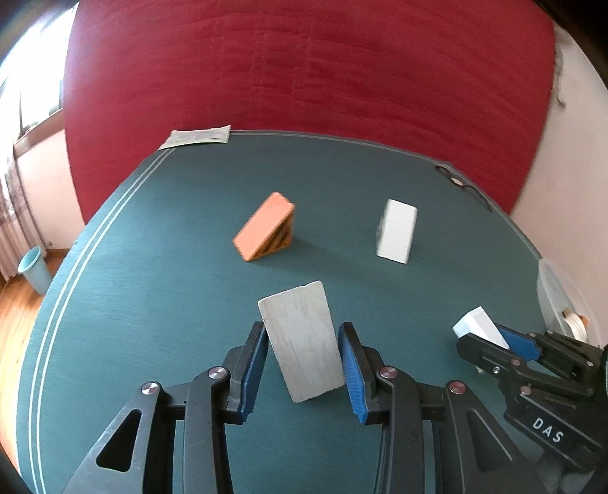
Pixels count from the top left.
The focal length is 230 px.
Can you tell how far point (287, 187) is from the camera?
28.4 cm
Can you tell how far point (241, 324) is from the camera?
14.9 cm
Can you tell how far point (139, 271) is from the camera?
16.5 cm
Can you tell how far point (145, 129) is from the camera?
41.4 cm
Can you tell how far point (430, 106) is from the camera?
45.4 cm
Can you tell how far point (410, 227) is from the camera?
20.8 cm
